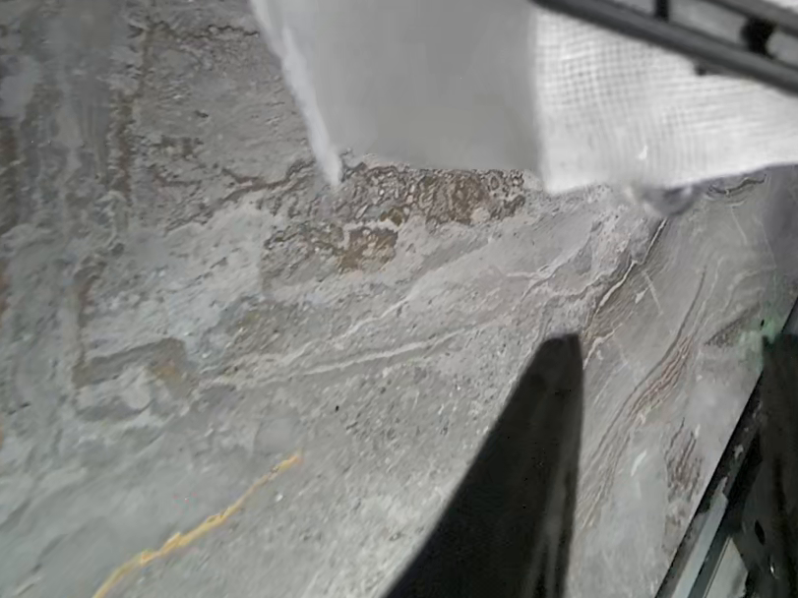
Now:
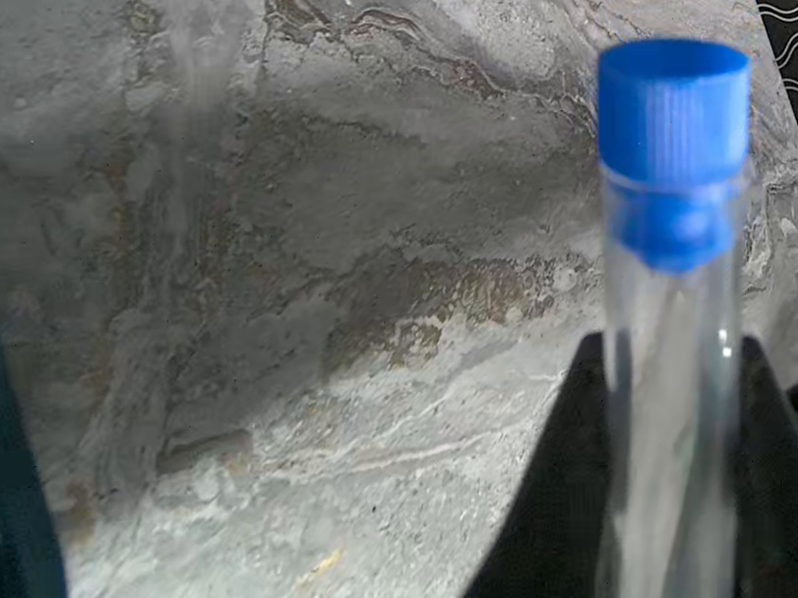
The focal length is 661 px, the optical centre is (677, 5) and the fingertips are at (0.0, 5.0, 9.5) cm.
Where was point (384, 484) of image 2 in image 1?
[346, 384]
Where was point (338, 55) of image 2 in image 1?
out of view
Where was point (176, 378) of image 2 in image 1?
[87, 291]
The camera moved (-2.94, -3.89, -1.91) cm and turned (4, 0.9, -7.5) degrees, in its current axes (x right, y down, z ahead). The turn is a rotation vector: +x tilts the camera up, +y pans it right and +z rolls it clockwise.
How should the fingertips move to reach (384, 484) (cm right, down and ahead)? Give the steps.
Match in image 1: (346, 384)
Lens distortion: small
Without the rotation = (346, 384) rotated by (-4, -0.9, 7.5) degrees = (266, 401)
Disparity in x = 266 - 384 = -118 px
Pixels from centre = 266 - 677 = -411 px
Depth = (focal length · move right - pixels from centre · move ahead) / disparity = (661 · (-2.94) - (-411) · (-1.91)) / (-118) = (-1943.34 - 785.01) / (-118) = -2728.35 / (-118) = 23.1 cm
Right of the camera ≈ -10.2 cm
Down from the camera ≈ 15.7 cm
Offset = (right, down, depth) - fingertips = (-10.2, 15.7, 23.1) - (0.0, 5.0, 9.5) = (-10.2, 10.7, 13.6) cm
Between the fingers? no
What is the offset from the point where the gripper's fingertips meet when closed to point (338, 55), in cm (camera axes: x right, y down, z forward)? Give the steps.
Match in image 1: out of view, so can't triangulate
Estimated depth ≈ 27.6 cm
Right of the camera = (x - centre x) · depth / focal length = (338 - 677) · 27.6 / 661 = -14.2 cm
Down from the camera = (y - centre y) · depth / focal length = (55 - 5) · 27.6 / 661 = 2.1 cm
Offset = (right, down, depth) - fingertips = (-14.2, 2.1, 27.6) - (0.0, 5.0, 9.5) = (-14.2, -2.9, 18.1) cm
Between the fingers? no
